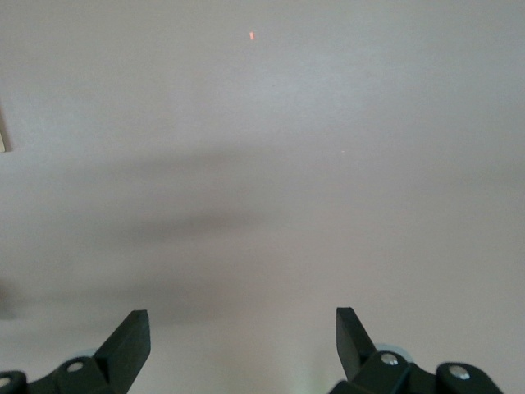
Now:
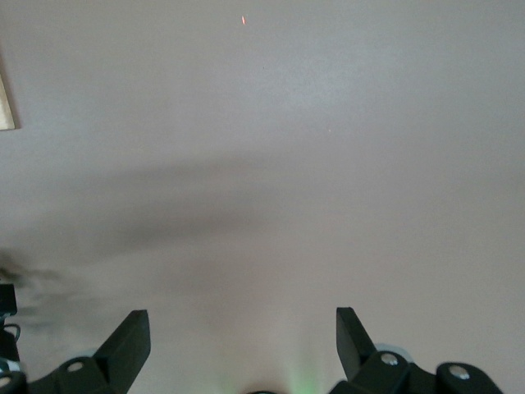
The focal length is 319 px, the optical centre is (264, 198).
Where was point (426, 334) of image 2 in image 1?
[442, 359]
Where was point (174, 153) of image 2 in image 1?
[178, 176]
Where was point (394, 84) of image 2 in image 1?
[411, 102]
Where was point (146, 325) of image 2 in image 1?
on the gripper
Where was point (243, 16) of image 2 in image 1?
[251, 32]
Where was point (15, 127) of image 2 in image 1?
[6, 150]
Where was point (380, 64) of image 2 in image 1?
[396, 81]
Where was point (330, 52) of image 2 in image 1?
[344, 70]
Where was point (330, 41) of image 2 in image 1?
[344, 57]
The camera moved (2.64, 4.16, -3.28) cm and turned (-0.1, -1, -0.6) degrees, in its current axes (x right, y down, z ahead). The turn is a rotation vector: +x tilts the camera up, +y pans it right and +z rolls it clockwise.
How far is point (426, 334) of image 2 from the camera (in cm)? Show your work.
Match in image 1: (442, 359)
Lens distortion: small
Corrected for the turn = (442, 359) rotated by (0.1, 1, 0.6) degrees = (447, 362)
Disparity in y = 362 - 334 = 28 px
Pixels from centre = 362 - 198 = 164 px
Depth = (focal length · move down - pixels from centre · move ahead) / disparity = (319 · 4.16 - 164 · (-3.28)) / 28 = (1327.04 - (-537.92)) / 28 = 1864.96 / 28 = 66.6 cm
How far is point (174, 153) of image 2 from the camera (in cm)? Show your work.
Match in image 1: (178, 176)
Lens distortion: small
Corrected for the turn = (178, 176) rotated by (0.1, 1, 0.6) degrees = (184, 175)
Disparity in y = 175 - 153 = 22 px
Pixels from centre = 175 - 198 = -23 px
Depth = (focal length · move down - pixels from centre · move ahead) / disparity = (319 · 4.16 - (-23) · (-3.28)) / 22 = (1327.04 - 75.44) / 22 = 1251.6 / 22 = 56.9 cm
